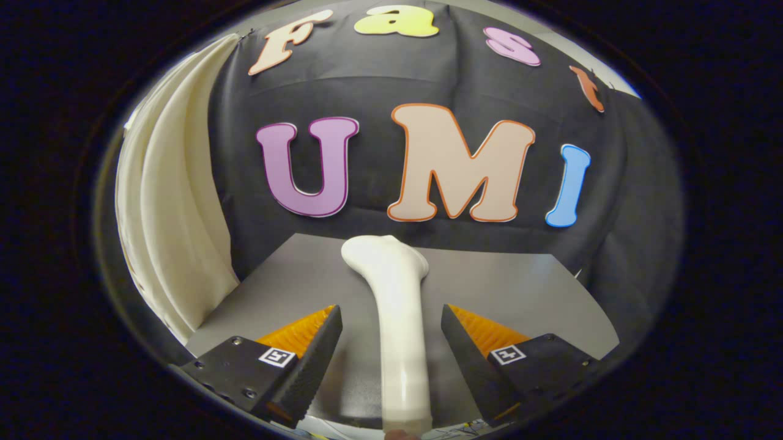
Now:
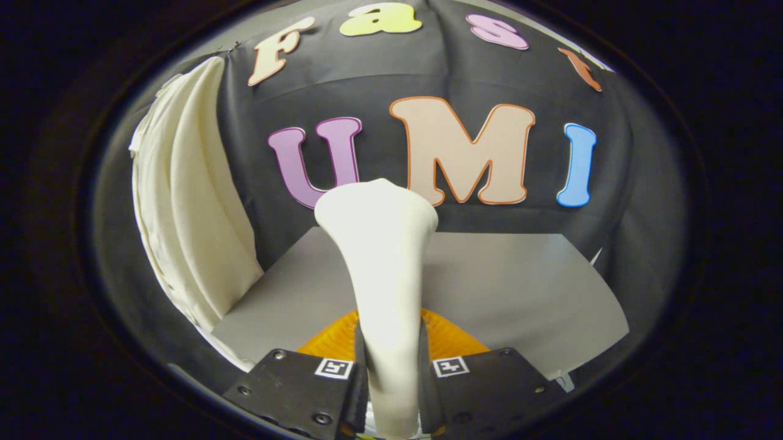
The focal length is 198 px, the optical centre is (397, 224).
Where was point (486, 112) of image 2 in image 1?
[489, 126]
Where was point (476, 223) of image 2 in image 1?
[465, 239]
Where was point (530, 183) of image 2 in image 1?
[522, 202]
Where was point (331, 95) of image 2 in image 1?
[332, 92]
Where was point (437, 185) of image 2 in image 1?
[430, 198]
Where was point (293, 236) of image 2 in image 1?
[273, 241]
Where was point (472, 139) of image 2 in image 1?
[471, 153]
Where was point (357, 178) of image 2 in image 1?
[346, 184]
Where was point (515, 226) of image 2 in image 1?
[503, 243]
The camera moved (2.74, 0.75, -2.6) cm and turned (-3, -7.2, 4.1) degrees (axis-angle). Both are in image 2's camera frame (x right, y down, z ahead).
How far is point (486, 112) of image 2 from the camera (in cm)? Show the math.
Match in image 1: (489, 126)
Lens distortion: too large to triangulate
Estimated depth ≈ 34.3 cm
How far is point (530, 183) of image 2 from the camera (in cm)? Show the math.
Match in image 1: (522, 202)
Lens distortion: too large to triangulate
Estimated depth ≈ 41.5 cm
